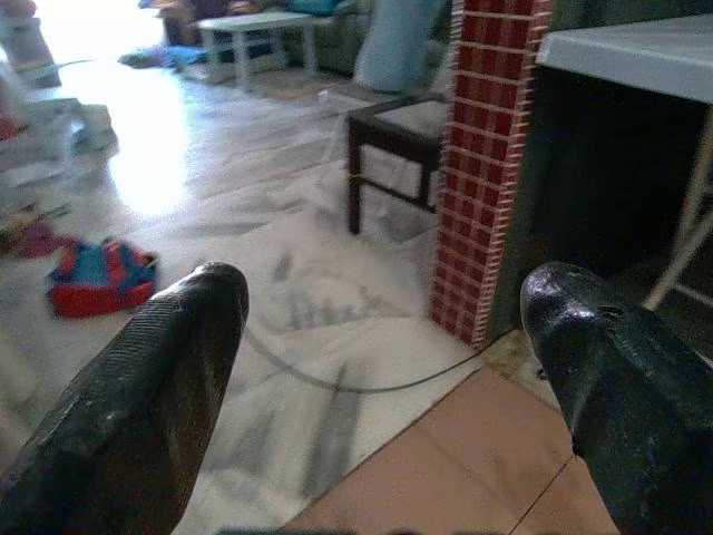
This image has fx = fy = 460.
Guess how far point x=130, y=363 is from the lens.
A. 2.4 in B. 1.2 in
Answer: A
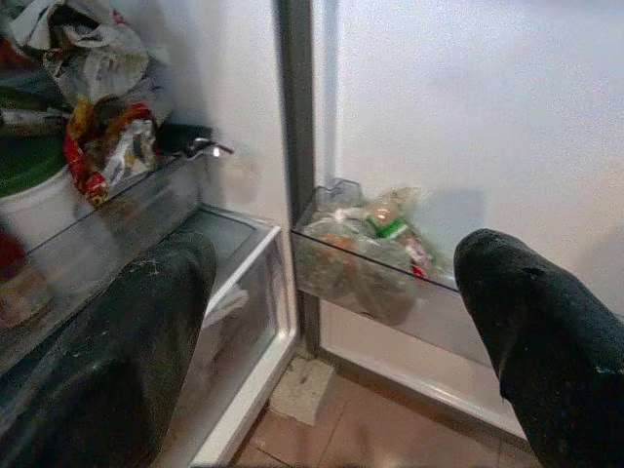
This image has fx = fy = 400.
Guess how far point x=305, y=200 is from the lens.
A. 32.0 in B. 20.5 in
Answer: B
